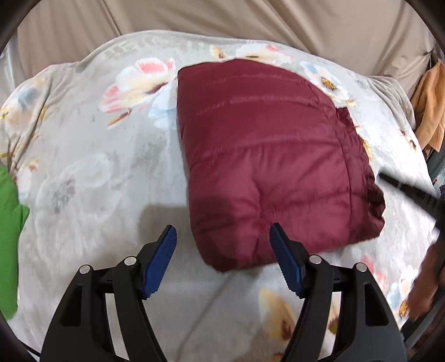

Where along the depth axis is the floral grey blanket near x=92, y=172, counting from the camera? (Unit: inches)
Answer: 8.2 inches.
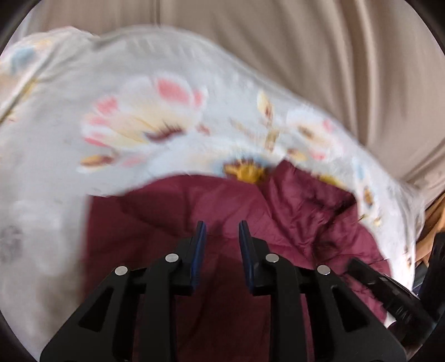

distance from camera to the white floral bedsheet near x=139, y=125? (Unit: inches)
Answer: 8.7 inches.
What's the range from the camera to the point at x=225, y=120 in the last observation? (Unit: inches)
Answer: 11.0 inches.
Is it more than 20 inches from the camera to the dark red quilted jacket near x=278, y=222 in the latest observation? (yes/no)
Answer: No.
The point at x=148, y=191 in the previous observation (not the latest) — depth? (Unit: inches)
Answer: 8.1 inches.
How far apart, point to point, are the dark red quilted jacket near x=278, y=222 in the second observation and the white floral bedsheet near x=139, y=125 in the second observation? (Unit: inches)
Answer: 9.0 inches.
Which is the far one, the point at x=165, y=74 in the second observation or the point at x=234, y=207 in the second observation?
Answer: The point at x=165, y=74 in the second observation.
